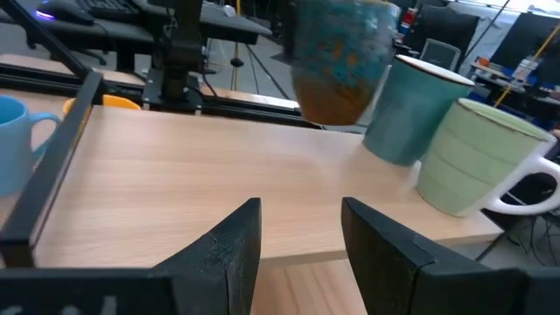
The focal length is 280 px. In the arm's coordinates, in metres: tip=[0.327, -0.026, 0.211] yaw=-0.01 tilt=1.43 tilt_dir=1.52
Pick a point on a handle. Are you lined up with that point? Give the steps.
Handle: pixel (541, 165)
Going straight down, the gripper lands: below the picture
Error right in the picture ~ 0.232 m
Error up in the picture ~ 0.128 m
Picture right, in the arm's axes = (cos(yaw), sin(yaw)) = (cos(-0.01), sin(-0.01)) = (1.000, -0.010)
Picture up, in the arm's axes = (-sin(yaw), cos(yaw)) = (0.010, 1.000)
Move = error right * picture right + error up * picture up = 0.232 * (1.000, -0.010) + 0.128 * (0.010, 1.000) = (0.233, 0.126) m
New position = tip + move = (0.327, -0.026) + (0.233, 0.126) = (0.560, 0.100) m
Length of the move = sqrt(0.233**2 + 0.126**2) = 0.265 m
Lined up (within 0.02 m)? 0.265 >= 0.02, so no
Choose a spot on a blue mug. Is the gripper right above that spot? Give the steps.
Blue mug: pixel (18, 157)
Going straight down, the gripper lands: below the picture
Error right in the picture ~ -0.281 m
Error up in the picture ~ 0.203 m
Picture right, in the arm's axes = (cos(yaw), sin(yaw)) = (cos(-0.01), sin(-0.01)) = (1.000, -0.010)
Picture up, in the arm's axes = (-sin(yaw), cos(yaw)) = (0.010, 1.000)
Move = error right * picture right + error up * picture up = -0.281 * (1.000, -0.010) + 0.203 * (0.010, 1.000) = (-0.279, 0.206) m
New position = tip + move = (0.327, -0.026) + (-0.279, 0.206) = (0.048, 0.180) m
Length of the move = sqrt((-0.279)**2 + 0.206**2) = 0.347 m
Lined up (within 0.02 m)? 0.347 >= 0.02, so no
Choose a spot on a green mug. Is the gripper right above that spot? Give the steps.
Green mug: pixel (488, 148)
Going straight down, the gripper lands: below the picture
Error right in the picture ~ 0.181 m
Error up in the picture ~ 0.134 m
Picture right, in the arm's axes = (cos(yaw), sin(yaw)) = (cos(-0.01), sin(-0.01)) = (1.000, -0.010)
Picture up, in the arm's axes = (-sin(yaw), cos(yaw)) = (0.010, 1.000)
Move = error right * picture right + error up * picture up = 0.181 * (1.000, -0.010) + 0.134 * (0.010, 1.000) = (0.182, 0.132) m
New position = tip + move = (0.327, -0.026) + (0.182, 0.132) = (0.509, 0.106) m
Length of the move = sqrt(0.182**2 + 0.132**2) = 0.225 m
Lined up (within 0.02 m)? 0.225 >= 0.02, so no
